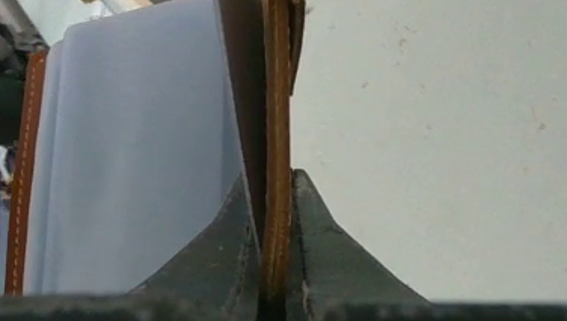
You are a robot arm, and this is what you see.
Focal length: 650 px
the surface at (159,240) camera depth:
16.1 centimetres
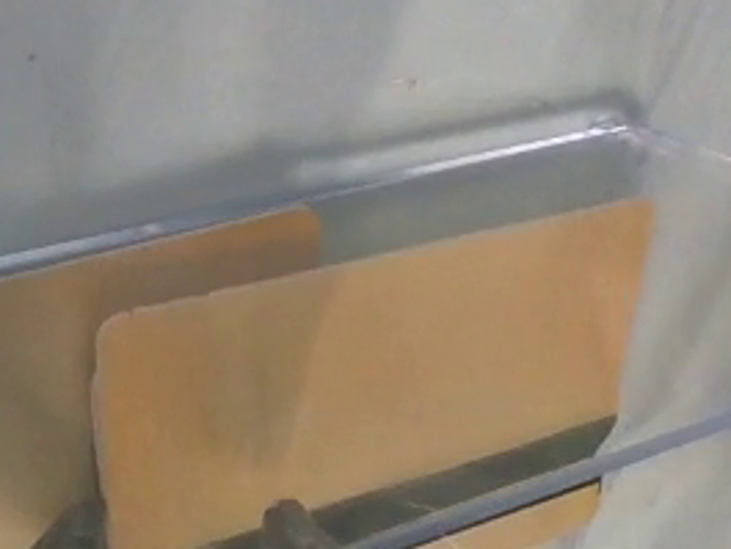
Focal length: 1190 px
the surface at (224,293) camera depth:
14.6 centimetres
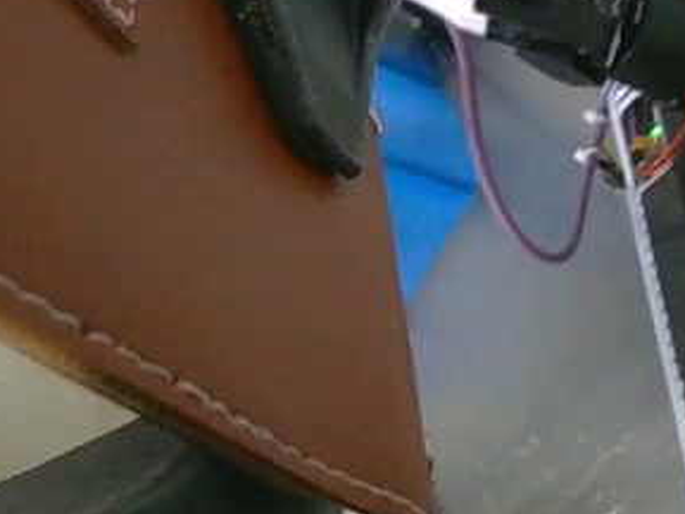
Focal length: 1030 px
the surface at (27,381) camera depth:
183.3 centimetres
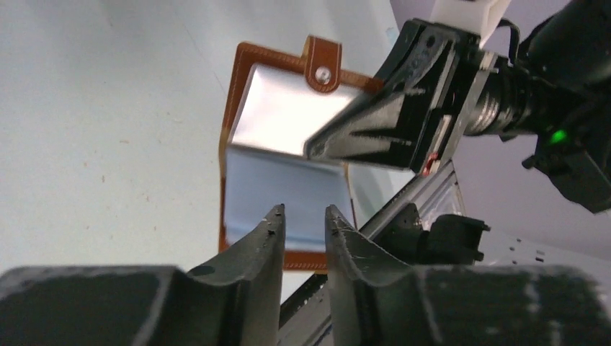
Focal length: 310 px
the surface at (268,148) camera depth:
22.1 centimetres
